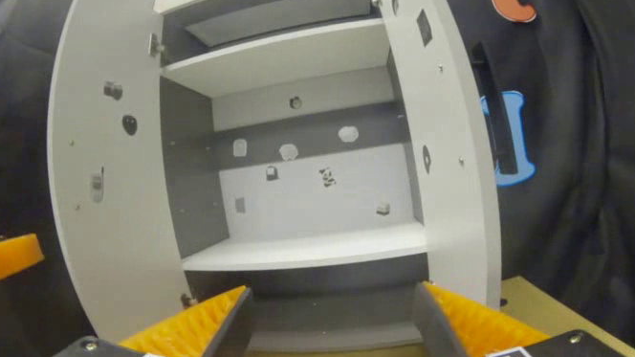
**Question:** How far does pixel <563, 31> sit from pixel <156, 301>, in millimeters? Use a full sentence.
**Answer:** As the crow flies, pixel <156, 301> to pixel <563, 31> is 1365 mm.

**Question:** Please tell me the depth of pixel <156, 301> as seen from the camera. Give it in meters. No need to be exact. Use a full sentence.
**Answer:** The camera sees pixel <156, 301> at a depth of 0.47 m.

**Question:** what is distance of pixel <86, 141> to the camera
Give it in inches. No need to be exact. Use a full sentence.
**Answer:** Along the camera's viewing axis, pixel <86, 141> is 15 in out.

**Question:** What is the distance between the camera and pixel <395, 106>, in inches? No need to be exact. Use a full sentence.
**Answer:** Pixel <395, 106> sits 29 in from the camera.

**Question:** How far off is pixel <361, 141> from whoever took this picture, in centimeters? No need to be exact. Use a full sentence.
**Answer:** From the lens, pixel <361, 141> is about 76 cm away.

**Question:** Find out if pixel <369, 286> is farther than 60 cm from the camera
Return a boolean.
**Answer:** true

